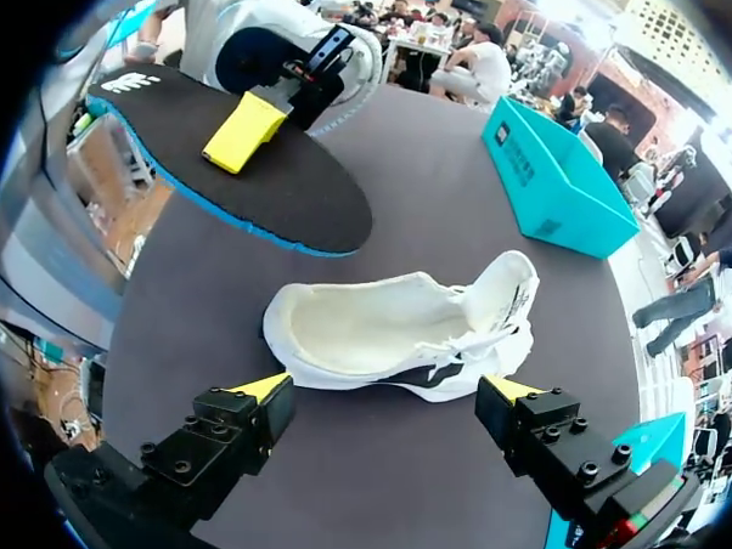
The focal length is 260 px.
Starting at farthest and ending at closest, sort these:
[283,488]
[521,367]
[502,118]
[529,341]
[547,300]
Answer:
[502,118] > [547,300] > [521,367] > [529,341] > [283,488]

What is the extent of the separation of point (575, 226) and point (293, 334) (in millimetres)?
489

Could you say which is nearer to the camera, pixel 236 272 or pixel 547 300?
pixel 236 272

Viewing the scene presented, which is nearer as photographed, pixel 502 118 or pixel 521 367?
pixel 521 367

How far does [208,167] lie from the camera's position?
89 mm

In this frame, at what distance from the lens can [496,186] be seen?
0.462 m

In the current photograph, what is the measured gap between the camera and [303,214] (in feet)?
0.381

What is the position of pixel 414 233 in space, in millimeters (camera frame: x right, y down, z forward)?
(69, -59, 363)

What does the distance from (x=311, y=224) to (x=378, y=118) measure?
543 millimetres

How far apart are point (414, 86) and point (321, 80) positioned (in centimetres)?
244.7

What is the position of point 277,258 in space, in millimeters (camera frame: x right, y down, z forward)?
(-113, -22, 315)

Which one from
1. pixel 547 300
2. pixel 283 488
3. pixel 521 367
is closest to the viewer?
pixel 283 488

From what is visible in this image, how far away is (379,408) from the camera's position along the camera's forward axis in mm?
243

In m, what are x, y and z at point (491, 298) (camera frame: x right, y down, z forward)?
(0.095, 0.018, 0.178)

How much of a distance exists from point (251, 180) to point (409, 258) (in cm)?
26.3

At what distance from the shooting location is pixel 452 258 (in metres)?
0.351

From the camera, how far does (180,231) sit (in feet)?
1.034

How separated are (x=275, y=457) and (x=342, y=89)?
0.338 meters

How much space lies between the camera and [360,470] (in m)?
0.207

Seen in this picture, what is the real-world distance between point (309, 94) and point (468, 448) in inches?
14.46

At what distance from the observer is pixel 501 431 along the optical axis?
2.89 inches

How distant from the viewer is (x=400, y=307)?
0.211 m

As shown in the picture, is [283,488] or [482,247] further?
[482,247]
